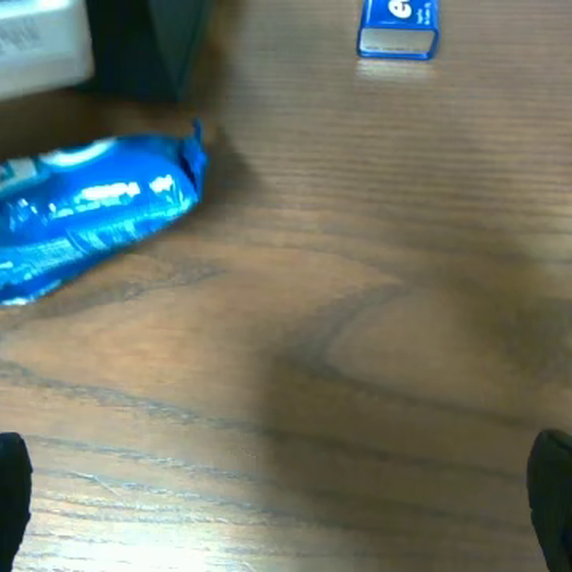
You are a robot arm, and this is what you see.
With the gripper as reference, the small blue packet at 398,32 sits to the right.
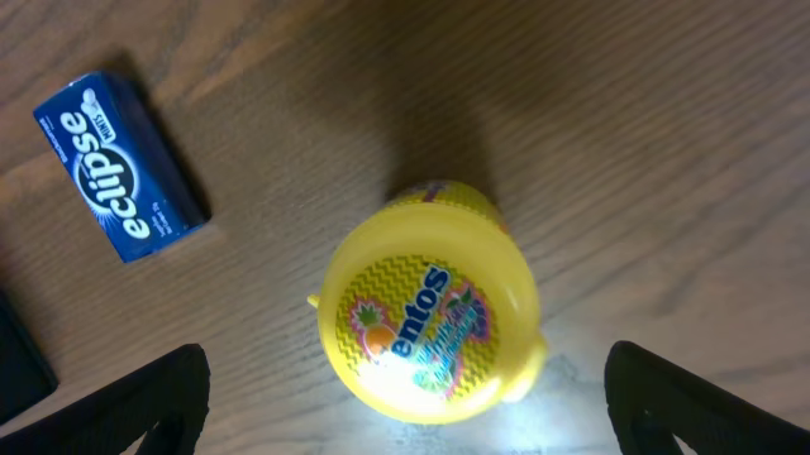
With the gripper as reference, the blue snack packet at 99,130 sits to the left.
